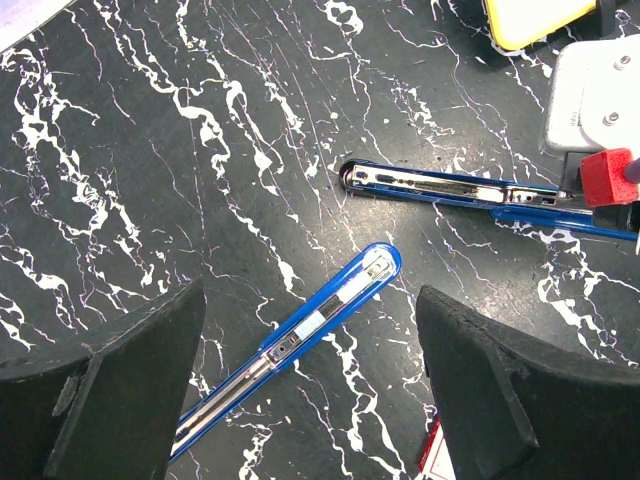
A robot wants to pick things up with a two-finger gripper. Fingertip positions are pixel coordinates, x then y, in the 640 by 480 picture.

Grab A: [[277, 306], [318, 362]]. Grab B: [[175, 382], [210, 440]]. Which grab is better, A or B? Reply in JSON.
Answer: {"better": "A", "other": "off_balance"}

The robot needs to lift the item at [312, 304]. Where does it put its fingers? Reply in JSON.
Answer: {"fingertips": [[266, 322], [305, 368]]}

